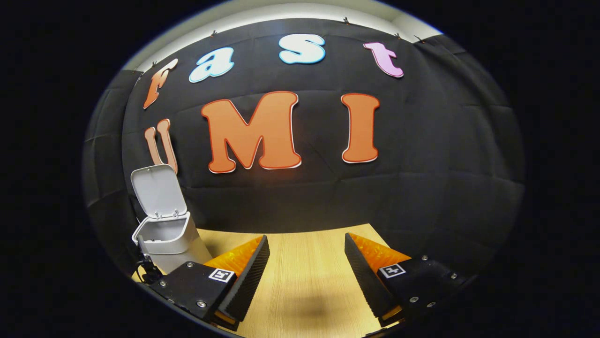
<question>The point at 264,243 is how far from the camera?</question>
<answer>About 0.127 meters</answer>
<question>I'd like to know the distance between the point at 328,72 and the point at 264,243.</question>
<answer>About 0.600 meters</answer>
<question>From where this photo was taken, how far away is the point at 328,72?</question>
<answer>About 0.436 meters</answer>
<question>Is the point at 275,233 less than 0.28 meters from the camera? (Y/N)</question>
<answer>N</answer>
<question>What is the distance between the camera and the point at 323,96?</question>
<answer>About 0.470 meters</answer>
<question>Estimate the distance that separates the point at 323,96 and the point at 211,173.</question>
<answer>About 0.554 meters</answer>
